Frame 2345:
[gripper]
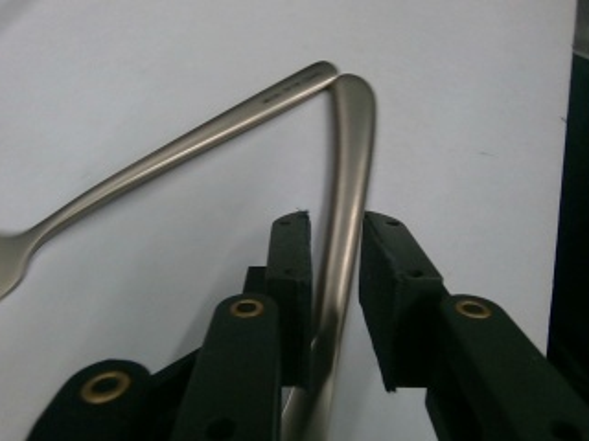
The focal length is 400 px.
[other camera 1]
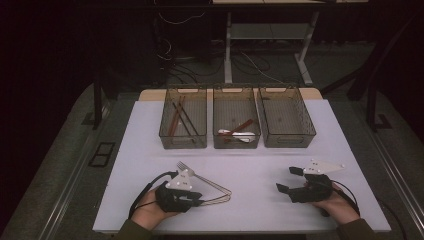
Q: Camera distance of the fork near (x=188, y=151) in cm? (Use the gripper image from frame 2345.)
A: 14.5 cm.
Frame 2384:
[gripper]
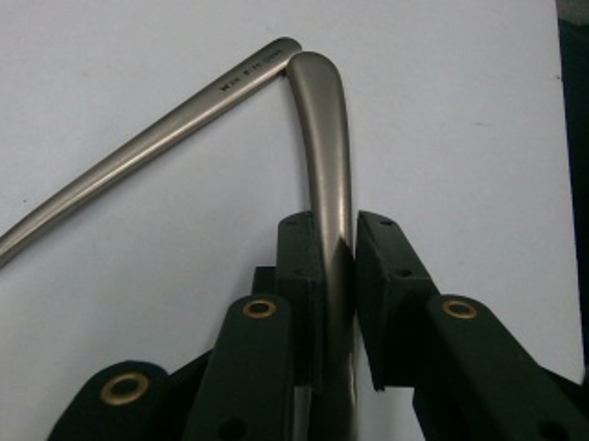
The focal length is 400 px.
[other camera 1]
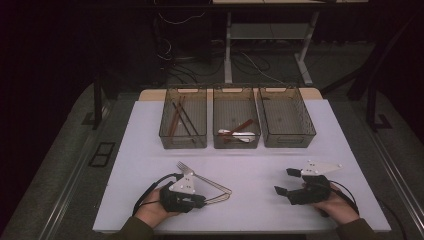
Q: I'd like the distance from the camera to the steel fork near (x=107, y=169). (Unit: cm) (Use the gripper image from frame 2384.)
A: 12.1 cm.
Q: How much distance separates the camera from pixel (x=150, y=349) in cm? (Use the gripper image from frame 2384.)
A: 10.3 cm.
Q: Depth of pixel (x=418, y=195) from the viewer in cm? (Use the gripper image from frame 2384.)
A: 12.7 cm.
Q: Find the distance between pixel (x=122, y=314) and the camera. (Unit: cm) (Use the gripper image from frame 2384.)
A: 10.6 cm.
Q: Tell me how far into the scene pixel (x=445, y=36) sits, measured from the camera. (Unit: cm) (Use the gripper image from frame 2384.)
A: 16.2 cm.
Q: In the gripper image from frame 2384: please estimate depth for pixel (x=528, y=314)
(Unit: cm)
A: 11.2 cm.
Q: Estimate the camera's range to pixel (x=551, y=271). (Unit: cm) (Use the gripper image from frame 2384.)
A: 11.8 cm.
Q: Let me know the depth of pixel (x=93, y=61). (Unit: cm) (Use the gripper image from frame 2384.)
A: 14.4 cm.
